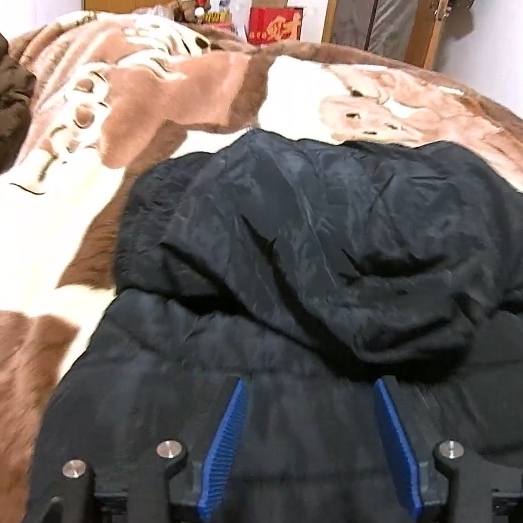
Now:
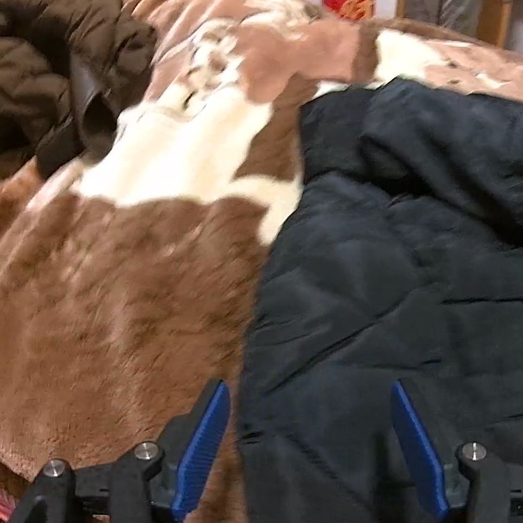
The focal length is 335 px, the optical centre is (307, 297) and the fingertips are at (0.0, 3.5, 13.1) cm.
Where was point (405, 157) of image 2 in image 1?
[212, 268]
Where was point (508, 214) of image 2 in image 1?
[343, 345]
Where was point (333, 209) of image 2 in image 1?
[111, 355]
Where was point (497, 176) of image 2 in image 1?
[338, 281]
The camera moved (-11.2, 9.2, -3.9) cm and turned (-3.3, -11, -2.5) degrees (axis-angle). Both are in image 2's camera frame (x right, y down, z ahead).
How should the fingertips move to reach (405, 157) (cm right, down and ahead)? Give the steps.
In image 1: (212, 268)
Lens distortion: too large to triangulate
Depth ≈ 28.0 cm
Right of the camera ≈ 9.1 cm
Down from the camera ≈ -12.9 cm
Offset = (right, down, depth) - fingertips = (9.1, -12.9, 28.0) - (0.0, 3.5, 13.1) = (9.1, -16.4, 14.9) cm
Is that point where the fingertips would close? no
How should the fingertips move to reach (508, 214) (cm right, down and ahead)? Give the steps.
In image 1: (343, 345)
Lens distortion: too large to triangulate
Depth ≈ 24.6 cm
Right of the camera ≈ 17.4 cm
Down from the camera ≈ -7.2 cm
Offset = (right, down, depth) - fingertips = (17.4, -7.2, 24.6) - (0.0, 3.5, 13.1) = (17.4, -10.7, 11.5) cm
Is that point where the fingertips would close? no
